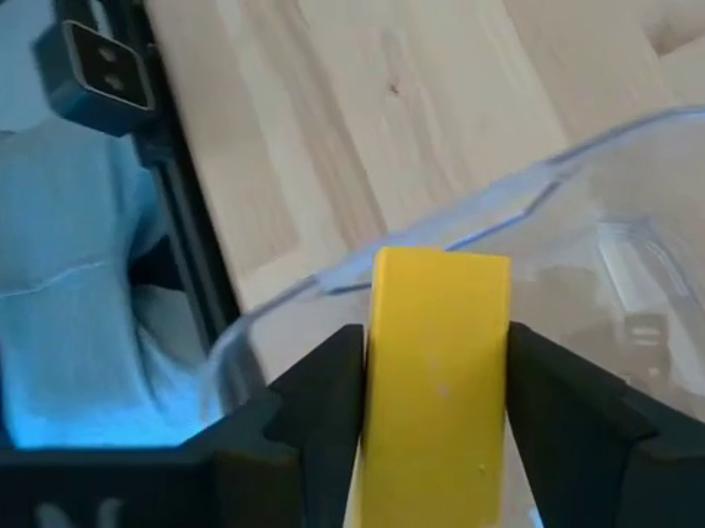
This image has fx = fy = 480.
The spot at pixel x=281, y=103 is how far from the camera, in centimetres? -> 26.2
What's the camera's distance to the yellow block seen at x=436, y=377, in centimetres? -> 9.1
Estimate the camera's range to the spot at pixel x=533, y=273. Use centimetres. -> 20.4
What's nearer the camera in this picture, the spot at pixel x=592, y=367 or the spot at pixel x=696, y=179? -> spot at pixel x=592, y=367
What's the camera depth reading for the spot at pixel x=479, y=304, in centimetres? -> 9.2
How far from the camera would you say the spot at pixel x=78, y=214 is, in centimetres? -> 43.1
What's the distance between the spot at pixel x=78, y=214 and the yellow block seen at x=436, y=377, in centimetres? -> 42.8
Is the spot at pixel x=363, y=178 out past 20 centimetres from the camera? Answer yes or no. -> yes
